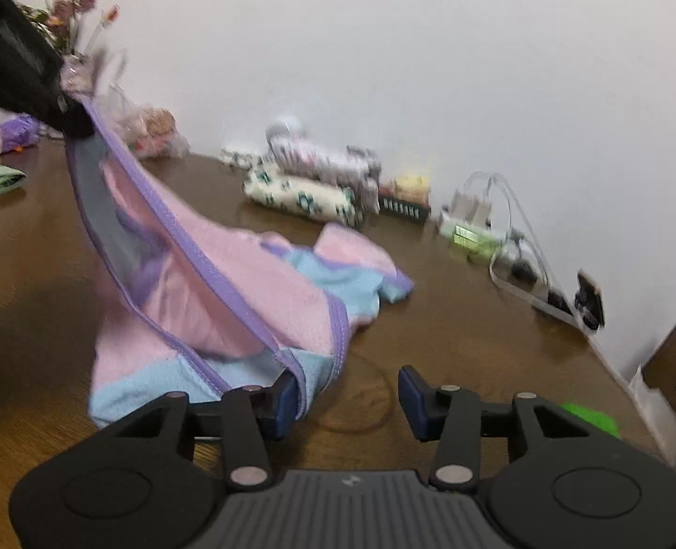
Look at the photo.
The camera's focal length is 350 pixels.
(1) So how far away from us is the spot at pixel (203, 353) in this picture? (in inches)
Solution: 6.4 inches.
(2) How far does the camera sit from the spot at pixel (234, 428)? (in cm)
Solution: 7.2 centimetres.
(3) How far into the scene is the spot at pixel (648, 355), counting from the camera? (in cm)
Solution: 74.6 centimetres.
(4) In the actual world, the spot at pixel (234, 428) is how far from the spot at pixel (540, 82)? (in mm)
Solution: 807 millimetres.
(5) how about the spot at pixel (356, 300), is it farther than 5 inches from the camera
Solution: Yes.
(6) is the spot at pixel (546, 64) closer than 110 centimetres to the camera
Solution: Yes.
